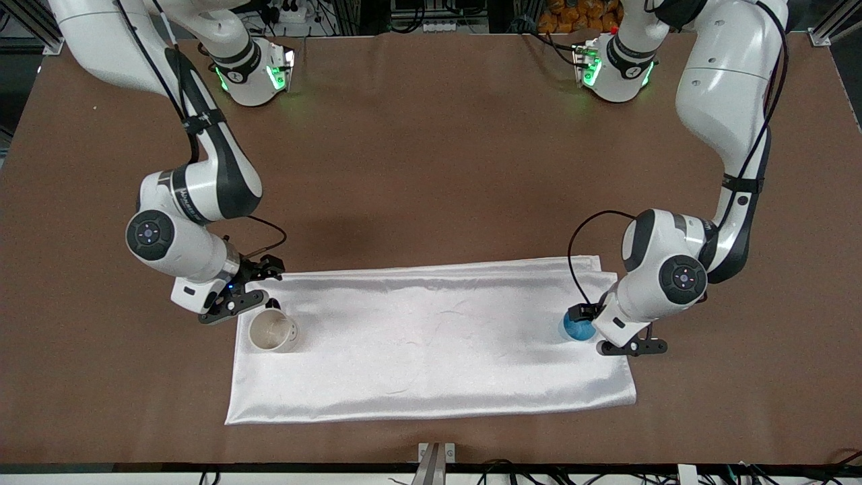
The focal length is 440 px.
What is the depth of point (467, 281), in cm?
106.6
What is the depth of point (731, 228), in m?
0.674
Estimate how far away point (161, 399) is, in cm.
100.6
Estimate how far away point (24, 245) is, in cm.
114.3
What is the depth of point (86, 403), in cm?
100.7
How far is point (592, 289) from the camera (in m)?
1.061
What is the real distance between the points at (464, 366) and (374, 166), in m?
0.569
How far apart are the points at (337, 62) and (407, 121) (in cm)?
30.7
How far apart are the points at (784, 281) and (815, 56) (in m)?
0.740
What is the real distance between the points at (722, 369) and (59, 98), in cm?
191.8
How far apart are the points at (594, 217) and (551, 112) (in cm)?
33.4
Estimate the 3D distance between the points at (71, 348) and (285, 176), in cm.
64.7
